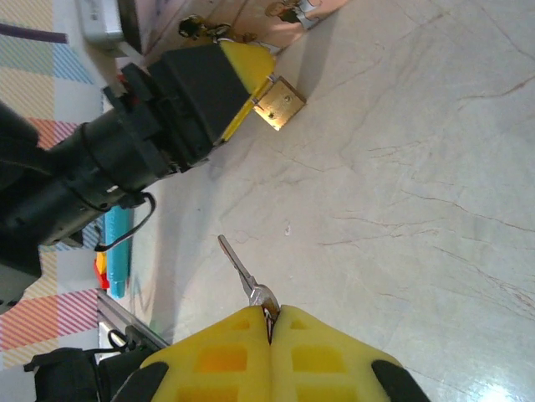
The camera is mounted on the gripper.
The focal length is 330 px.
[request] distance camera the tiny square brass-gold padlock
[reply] 231 millimetres
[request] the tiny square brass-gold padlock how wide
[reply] 31 millimetres
